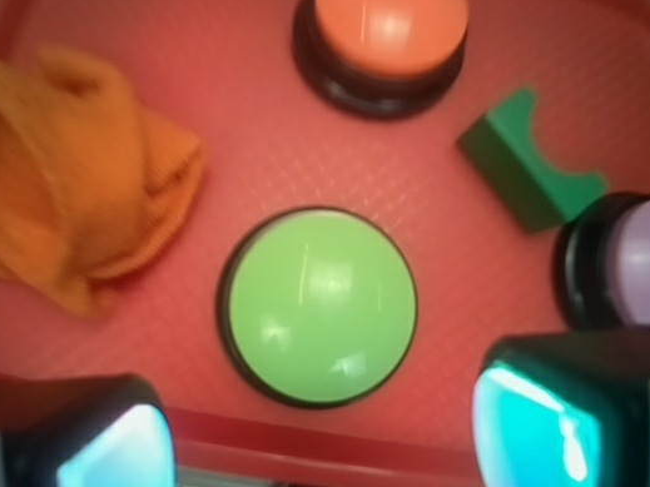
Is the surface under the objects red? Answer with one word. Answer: Yes
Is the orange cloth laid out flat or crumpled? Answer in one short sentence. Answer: The orange cloth is crumpled.
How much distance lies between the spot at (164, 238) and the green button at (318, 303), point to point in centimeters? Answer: 6.9 cm
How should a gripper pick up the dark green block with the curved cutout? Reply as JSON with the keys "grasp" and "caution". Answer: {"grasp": "Close the fingers on two opposite flat sides of the block.", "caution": "Avoid bumping the round button next to it."}
